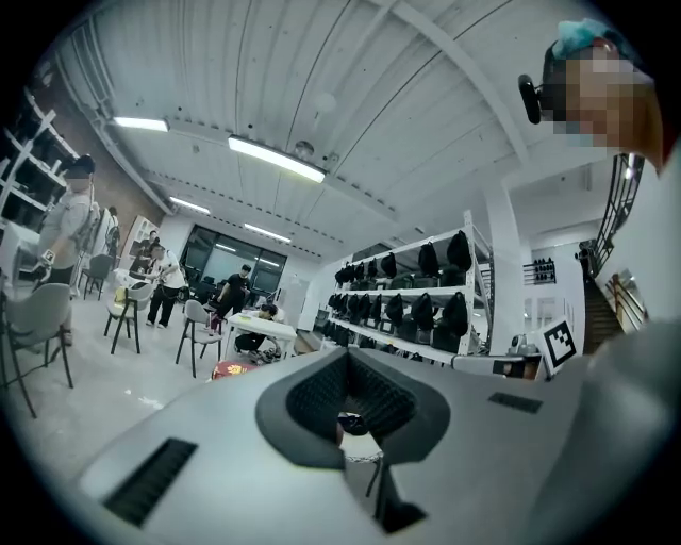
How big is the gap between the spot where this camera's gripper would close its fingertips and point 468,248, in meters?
1.11

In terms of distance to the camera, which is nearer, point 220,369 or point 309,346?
point 220,369

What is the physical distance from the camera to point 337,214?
303.2 centimetres

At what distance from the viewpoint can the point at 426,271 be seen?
1142mm

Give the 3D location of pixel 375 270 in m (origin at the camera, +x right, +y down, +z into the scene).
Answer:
(0.335, 0.011, 1.727)

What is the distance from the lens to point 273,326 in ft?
6.36

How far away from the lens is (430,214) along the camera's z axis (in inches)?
89.33

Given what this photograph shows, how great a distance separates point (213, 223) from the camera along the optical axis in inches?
163.01

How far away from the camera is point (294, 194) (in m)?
2.67

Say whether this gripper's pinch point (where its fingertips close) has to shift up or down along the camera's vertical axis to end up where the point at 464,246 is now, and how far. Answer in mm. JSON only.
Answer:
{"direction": "up", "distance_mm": 201}

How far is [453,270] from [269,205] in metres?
3.51

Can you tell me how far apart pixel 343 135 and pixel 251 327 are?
2.36 m

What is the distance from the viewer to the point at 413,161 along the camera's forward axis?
157.0 cm

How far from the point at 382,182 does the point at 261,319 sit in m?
2.55

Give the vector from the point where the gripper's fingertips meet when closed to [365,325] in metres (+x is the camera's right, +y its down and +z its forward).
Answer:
(0.257, 0.640, 1.827)

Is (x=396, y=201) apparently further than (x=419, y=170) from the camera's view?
Yes

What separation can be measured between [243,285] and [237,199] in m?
1.96

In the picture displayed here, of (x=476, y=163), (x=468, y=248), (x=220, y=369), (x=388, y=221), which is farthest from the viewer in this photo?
(x=388, y=221)

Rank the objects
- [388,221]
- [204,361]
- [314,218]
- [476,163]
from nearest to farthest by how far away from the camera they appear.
[476,163]
[204,361]
[388,221]
[314,218]

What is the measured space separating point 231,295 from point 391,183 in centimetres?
366.8

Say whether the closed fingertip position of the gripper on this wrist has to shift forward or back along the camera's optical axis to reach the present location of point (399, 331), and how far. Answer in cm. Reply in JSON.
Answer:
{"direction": "forward", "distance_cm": 127.8}

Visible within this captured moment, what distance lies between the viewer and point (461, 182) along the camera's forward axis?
1596mm

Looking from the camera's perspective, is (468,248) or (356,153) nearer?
(468,248)

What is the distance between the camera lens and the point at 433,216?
2279mm

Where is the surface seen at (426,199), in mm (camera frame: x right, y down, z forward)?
(1196, -1031, 2091)

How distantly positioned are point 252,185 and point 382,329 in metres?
3.22

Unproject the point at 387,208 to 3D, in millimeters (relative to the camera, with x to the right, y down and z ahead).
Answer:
(705, -1006, 2462)
